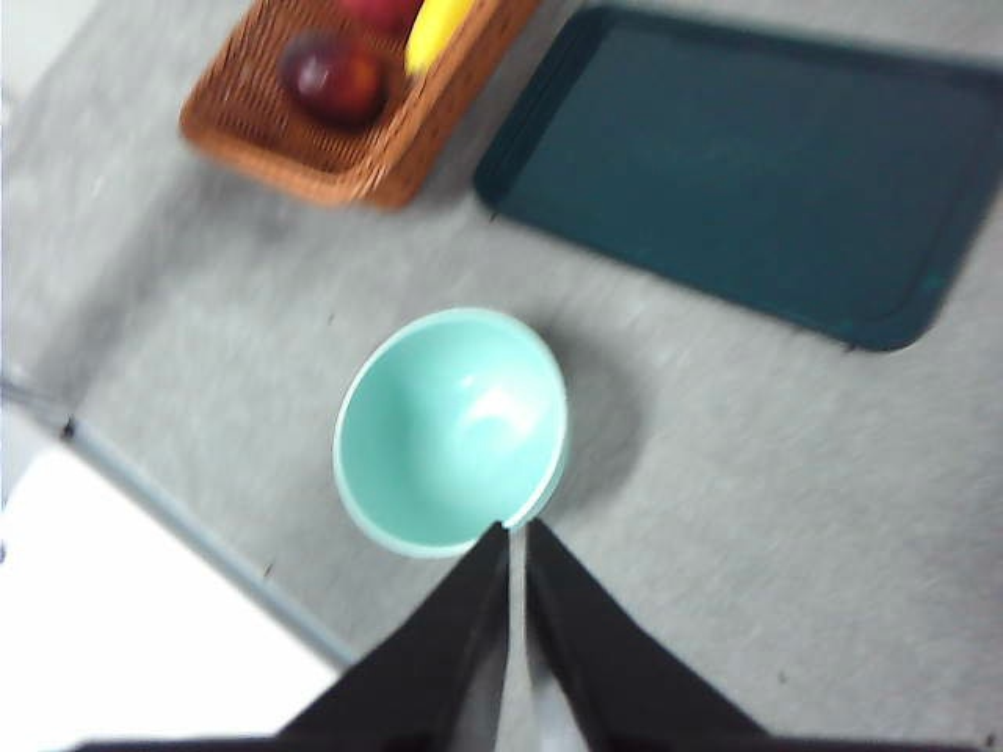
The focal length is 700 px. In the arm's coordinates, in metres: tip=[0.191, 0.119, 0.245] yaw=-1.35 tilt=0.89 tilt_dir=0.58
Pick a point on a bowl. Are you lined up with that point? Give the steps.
Bowl: pixel (448, 431)
Where the gripper would land if lowered vertically: (713, 646)
Gap right in the picture: about -0.127 m
Gap up in the picture: about 0.113 m
Picture right, in the arm's axes = (cos(yaw), sin(yaw)) = (cos(-1.35), sin(-1.35)) = (0.219, -0.976)
Picture up, in the arm's axes = (-sin(yaw), cos(yaw)) = (0.976, 0.219)
Move = gap right * picture right + gap up * picture up = -0.127 * (0.219, -0.976) + 0.113 * (0.976, 0.219) = (0.082, 0.149) m
Goal = tip + move = (0.191, 0.119) + (0.082, 0.149) = (0.273, 0.268) m
Length of the move = sqrt(0.082^2 + 0.149^2) = 0.170 m
Lined up (within 0.02 m)? 0.170 >= 0.02, so no
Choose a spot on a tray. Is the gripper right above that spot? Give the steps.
Tray: pixel (735, 163)
Where the gripper would land if lowered vertically: (713, 646)
Gap right in the picture: about 0.042 m
Gap up in the picture: about 0.243 m
Picture right, in the arm's axes = (cos(yaw), sin(yaw)) = (cos(-1.35), sin(-1.35)) = (0.219, -0.976)
Picture up, in the arm's axes = (-sin(yaw), cos(yaw)) = (0.976, 0.219)
Move = gap right * picture right + gap up * picture up = 0.042 * (0.219, -0.976) + 0.243 * (0.976, 0.219) = (0.246, 0.012) m
Goal = tip + move = (0.191, 0.119) + (0.246, 0.012) = (0.437, 0.131) m
Length of the move = sqrt(0.246^2 + 0.012^2) = 0.246 m
Lined up (within 0.02 m)? 0.246 >= 0.02, so no
